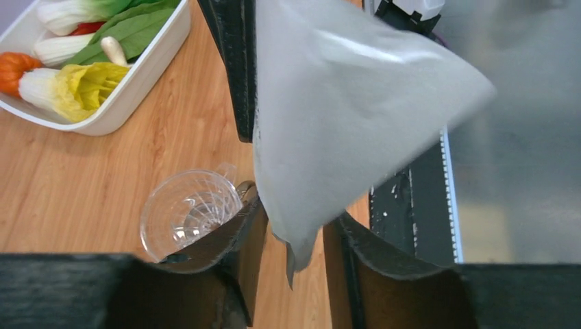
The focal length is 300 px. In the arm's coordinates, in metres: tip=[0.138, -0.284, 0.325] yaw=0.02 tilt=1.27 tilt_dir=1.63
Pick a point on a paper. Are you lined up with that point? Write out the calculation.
Paper: pixel (364, 89)
Going straight down, the gripper lands at: (293, 201)
Error right in the image ≈ 0.025 m
Error up in the image ≈ -0.002 m
Image right, in the arm's axes = (cos(yaw), sin(yaw)) = (cos(0.02), sin(0.02)) = (1.000, 0.020)
Image up, in the arm's axes = (-sin(yaw), cos(yaw)) = (-0.020, 1.000)
Move = error right × image right + error up × image up = 0.025 × (1.000, 0.020) + (-0.002) × (-0.020, 1.000) = (0.025, -0.002) m
New position = tip + move = (0.138, -0.284) + (0.025, -0.002) = (0.163, -0.286) m
Distance to move = √(0.025² + (-0.002)²) = 0.025 m
Lined up (within 0.02 m)? 0.025 ≥ 0.02, so no
